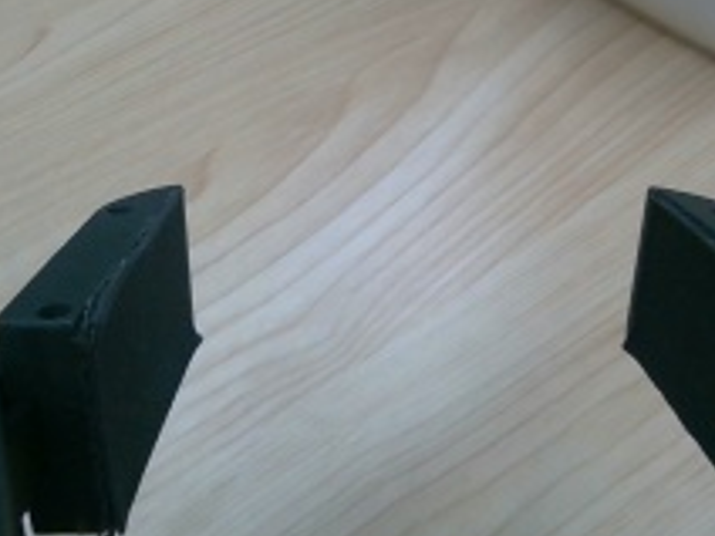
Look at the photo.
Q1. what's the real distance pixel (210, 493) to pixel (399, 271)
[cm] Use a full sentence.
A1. The segment joining pixel (210, 493) and pixel (399, 271) has a length of 7.2 cm.

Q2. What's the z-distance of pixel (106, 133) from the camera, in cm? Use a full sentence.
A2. The distance between the lens and pixel (106, 133) is 22.9 cm.

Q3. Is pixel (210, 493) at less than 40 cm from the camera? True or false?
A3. True

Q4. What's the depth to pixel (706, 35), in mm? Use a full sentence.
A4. The z-distance from the camera to pixel (706, 35) is 235 mm.

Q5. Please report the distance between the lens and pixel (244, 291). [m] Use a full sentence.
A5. From the lens, pixel (244, 291) is about 0.192 m away.

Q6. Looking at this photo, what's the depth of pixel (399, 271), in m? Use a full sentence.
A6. The estimated depth of pixel (399, 271) from the camera is 0.193 m.

